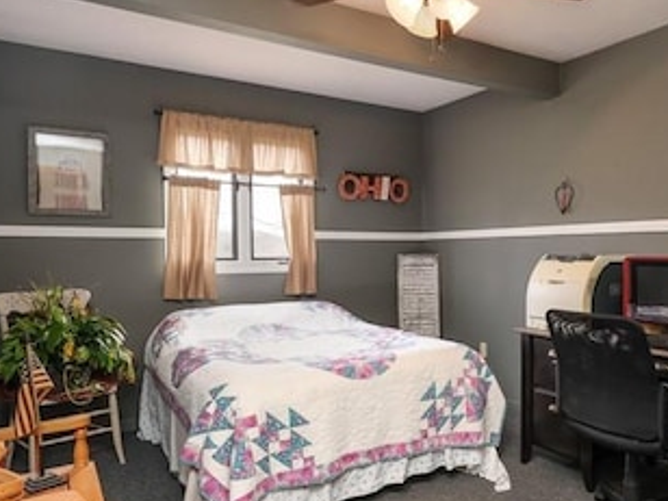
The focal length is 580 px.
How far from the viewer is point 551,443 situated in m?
3.15

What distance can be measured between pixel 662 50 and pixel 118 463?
3.96m

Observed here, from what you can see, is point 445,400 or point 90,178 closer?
point 445,400

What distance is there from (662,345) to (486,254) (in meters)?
2.13

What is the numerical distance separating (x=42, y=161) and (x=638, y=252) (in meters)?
3.84

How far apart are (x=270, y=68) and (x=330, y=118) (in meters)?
0.81

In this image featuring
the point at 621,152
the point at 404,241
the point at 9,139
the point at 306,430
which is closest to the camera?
the point at 306,430

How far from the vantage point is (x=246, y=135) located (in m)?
4.57

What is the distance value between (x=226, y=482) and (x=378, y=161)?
10.7 feet

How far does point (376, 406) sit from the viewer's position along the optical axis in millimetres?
2868

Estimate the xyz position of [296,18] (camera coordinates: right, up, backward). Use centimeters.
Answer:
(-15, 115, -299)

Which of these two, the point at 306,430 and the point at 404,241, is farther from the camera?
the point at 404,241

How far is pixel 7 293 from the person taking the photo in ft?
13.2

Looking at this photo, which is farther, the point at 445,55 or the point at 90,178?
the point at 90,178

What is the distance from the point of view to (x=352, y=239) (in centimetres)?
503

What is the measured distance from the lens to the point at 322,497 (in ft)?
8.88

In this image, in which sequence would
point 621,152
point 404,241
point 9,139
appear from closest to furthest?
point 621,152 → point 9,139 → point 404,241

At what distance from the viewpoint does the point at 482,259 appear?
4593mm

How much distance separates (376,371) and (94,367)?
5.66ft

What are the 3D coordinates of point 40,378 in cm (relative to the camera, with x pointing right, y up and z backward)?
(-140, -64, -324)

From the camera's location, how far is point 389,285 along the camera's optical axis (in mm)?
5144

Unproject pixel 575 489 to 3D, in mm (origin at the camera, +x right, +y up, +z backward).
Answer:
(1259, -1243, -2774)

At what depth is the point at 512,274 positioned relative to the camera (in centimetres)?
427
